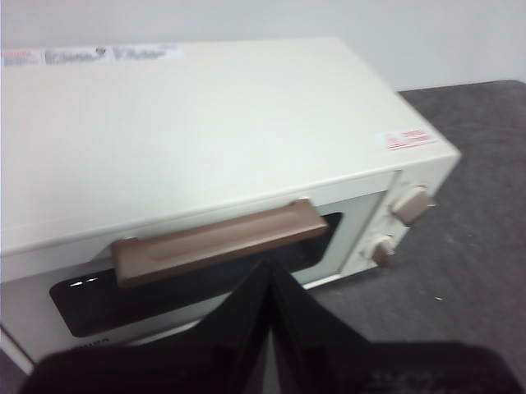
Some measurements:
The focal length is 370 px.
What is the depth gap between the gripper fingertips and the oven handle, along the approach direction only? Reply in plain English. Close to 0.098 meters.
Looking at the gripper, is the oven handle off to its left or its right? Reply in plain English. The answer is left.
